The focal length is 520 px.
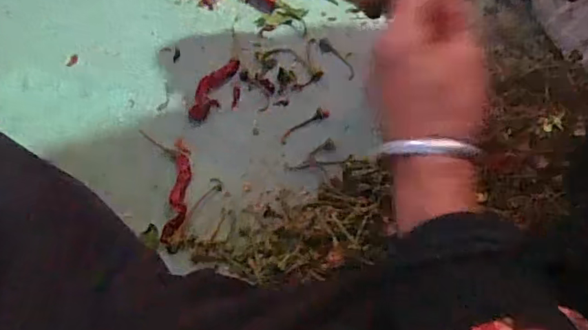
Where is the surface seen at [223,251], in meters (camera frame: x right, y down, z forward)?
(-0.057, 0.069, 0.414)

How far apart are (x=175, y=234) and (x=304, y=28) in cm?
22.4

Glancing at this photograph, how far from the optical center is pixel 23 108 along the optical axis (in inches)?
17.69

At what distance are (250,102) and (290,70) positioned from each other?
0.049 meters

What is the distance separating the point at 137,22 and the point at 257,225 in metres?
0.228

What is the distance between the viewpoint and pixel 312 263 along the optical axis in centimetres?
38.1

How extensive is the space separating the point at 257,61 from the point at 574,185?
280 mm

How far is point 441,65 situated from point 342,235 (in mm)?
170

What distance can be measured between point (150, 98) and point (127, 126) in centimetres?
3.3

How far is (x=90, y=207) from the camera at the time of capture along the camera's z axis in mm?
367

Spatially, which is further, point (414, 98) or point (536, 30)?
point (536, 30)

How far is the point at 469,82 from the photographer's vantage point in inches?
10.46

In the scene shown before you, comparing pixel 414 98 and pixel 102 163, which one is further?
pixel 102 163

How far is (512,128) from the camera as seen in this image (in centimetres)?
40.3

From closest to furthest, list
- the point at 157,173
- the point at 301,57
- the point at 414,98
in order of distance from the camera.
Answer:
the point at 414,98
the point at 157,173
the point at 301,57

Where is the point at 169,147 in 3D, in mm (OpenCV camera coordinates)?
(-107, -15, 443)

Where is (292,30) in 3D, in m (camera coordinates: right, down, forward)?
(-0.001, -0.127, 0.485)

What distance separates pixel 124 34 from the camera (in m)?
0.481

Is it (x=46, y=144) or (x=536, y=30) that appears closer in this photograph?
(x=46, y=144)

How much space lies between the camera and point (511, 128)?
403 millimetres

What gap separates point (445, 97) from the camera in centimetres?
26.4

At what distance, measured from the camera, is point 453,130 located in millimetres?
264

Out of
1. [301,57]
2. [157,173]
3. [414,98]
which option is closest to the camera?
[414,98]
